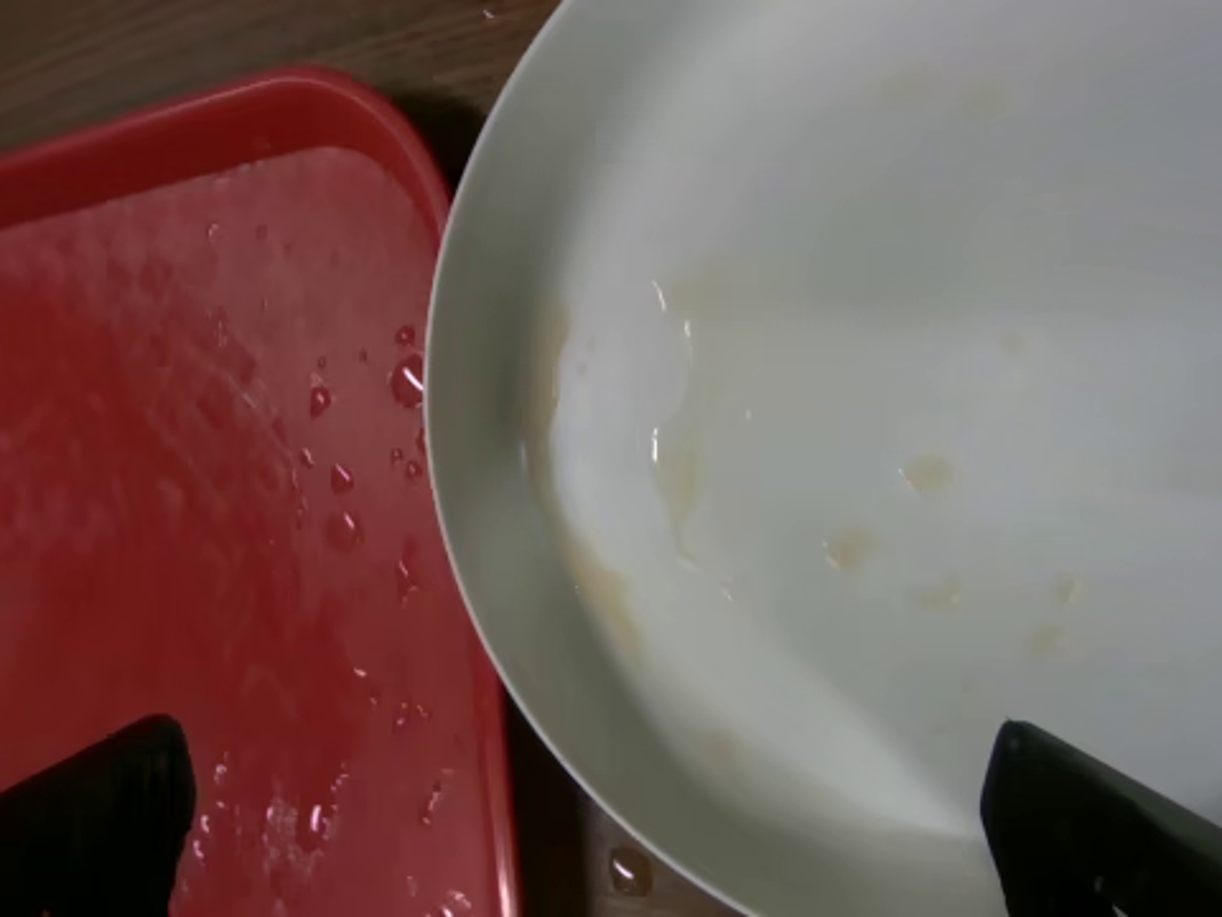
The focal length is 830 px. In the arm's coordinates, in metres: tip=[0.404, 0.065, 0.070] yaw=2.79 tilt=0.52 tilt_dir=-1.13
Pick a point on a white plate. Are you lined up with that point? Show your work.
White plate: at (933, 266)
Spot straight below the gripper: (737, 601)
Offset right in the image ~ 0.034 m
Offset up in the image ~ 0.066 m
Image right, in the arm's axes = (cos(yaw), sin(yaw)) = (cos(2.79), sin(2.79)) = (-0.939, 0.344)
Image up, in the arm's axes = (-sin(yaw), cos(yaw)) = (-0.344, -0.939)
Move = offset right * image right + offset up * image up = 0.034 * (-0.939, 0.344) + 0.066 * (-0.344, -0.939) = (-0.055, -0.050) m
Target = tip + move = (0.404, 0.065) + (-0.055, -0.050) = (0.349, 0.015) m
Distance to move = sqrt((-0.055)**2 + (-0.050)**2) = 0.074 m
Lined up (within 0.02 m)? 0.074 >= 0.02, so no
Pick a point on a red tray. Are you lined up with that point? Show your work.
Red tray: at (100, 345)
Spot straight below the gripper: (737, 601)
Offset right in the image ~ -0.185 m
Offset up in the image ~ 0.056 m
Image right, in the arm's axes = (cos(yaw), sin(yaw)) = (cos(2.79), sin(2.79)) = (-0.939, 0.344)
Image up, in the arm's axes = (-sin(yaw), cos(yaw)) = (-0.344, -0.939)
Move = offset right * image right + offset up * image up = -0.185 * (-0.939, 0.344) + 0.056 * (-0.344, -0.939) = (0.154, -0.116) m
Target = tip + move = (0.404, 0.065) + (0.154, -0.116) = (0.558, -0.051) m
Distance to move = sqrt(0.154**2 + (-0.116)**2) = 0.193 m
Lined up (within 0.02 m)? 0.193 >= 0.02, so no
